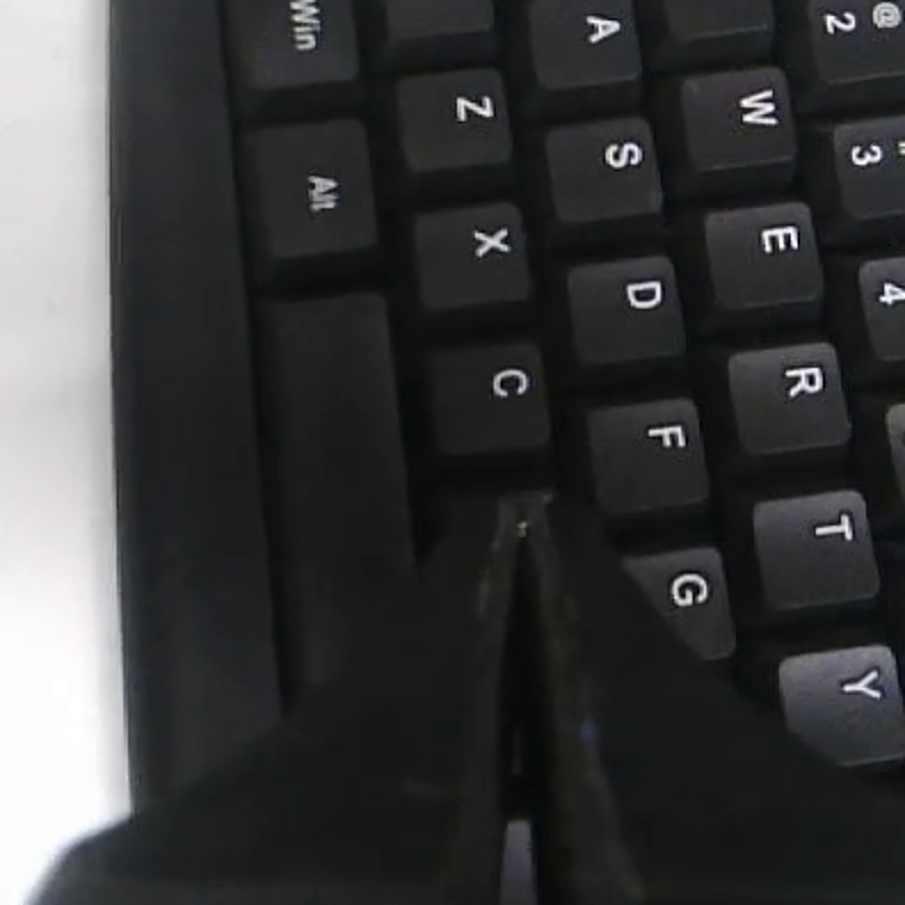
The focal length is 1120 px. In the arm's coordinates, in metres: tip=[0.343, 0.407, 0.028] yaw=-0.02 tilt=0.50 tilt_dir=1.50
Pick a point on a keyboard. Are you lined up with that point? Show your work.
Keyboard: pixel (693, 179)
Going straight down, the gripper lands at: (510, 623)
Gap right in the picture ≈ 0.023 m
Gap up in the picture ≈ 0.057 m
Picture right, in the arm's axes = (cos(yaw), sin(yaw)) = (cos(-0.02), sin(-0.02)) = (1.000, -0.020)
Picture up, in the arm's axes = (-sin(yaw), cos(yaw)) = (0.020, 1.000)
Move = gap right × picture right + gap up × picture up = 0.023 × (1.000, -0.020) + 0.057 × (0.020, 1.000) = (0.024, 0.057) m
Target = tip + move = (0.343, 0.407) + (0.024, 0.057) = (0.367, 0.464) m
Distance to move = √(0.024² + 0.057²) = 0.062 m
Lined up (within 0.02 m)? 0.062 ≥ 0.02, so no
